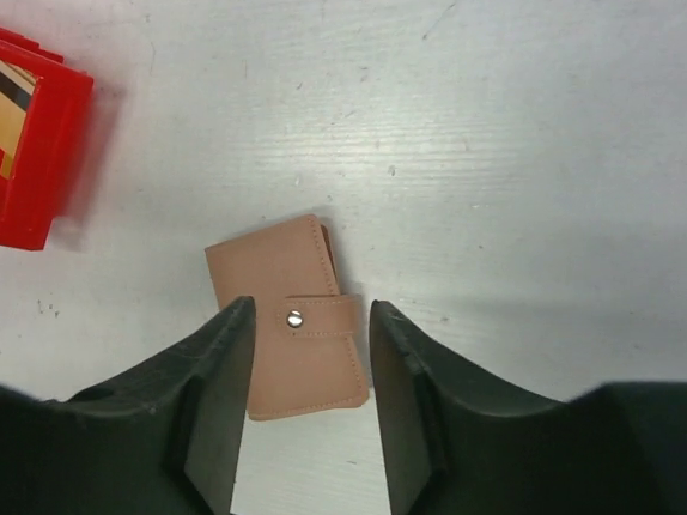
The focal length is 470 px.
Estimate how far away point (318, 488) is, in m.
0.280
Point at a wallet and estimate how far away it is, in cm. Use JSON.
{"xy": [308, 370], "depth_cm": 25.4}
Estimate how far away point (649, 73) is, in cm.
20.2
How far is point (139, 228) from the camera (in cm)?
31.0
